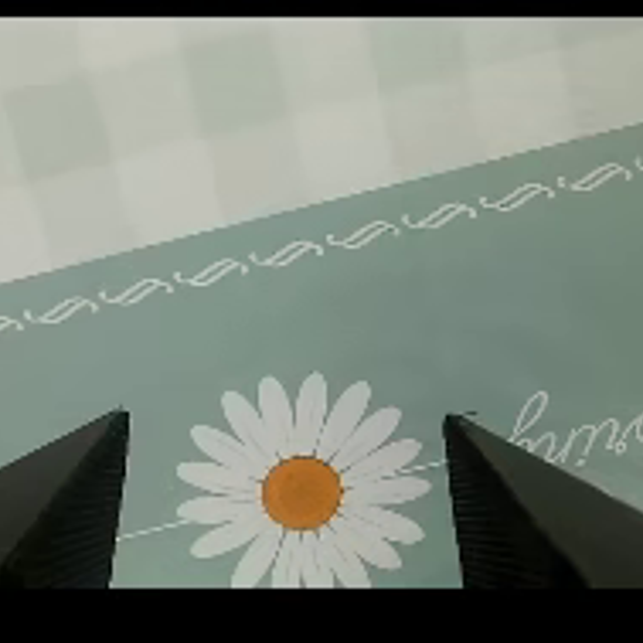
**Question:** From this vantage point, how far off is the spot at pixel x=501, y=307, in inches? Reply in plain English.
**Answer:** The spot at pixel x=501, y=307 appears at a camera distance of 14.7 in.

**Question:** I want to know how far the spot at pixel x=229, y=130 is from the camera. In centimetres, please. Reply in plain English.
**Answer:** The estimated depth of the spot at pixel x=229, y=130 from the camera is 35.0 cm.

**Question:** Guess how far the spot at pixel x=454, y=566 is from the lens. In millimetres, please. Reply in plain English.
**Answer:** In this image, the depth of the spot at pixel x=454, y=566 is roughly 399 mm.

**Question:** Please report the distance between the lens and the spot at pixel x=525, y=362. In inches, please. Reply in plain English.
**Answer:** The spot at pixel x=525, y=362 sits 14.9 in from the camera.

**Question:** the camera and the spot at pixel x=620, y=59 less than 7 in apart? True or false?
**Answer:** false

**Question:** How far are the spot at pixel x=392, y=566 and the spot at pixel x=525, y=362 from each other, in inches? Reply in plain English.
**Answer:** The spot at pixel x=392, y=566 and the spot at pixel x=525, y=362 are 4.6 in apart.

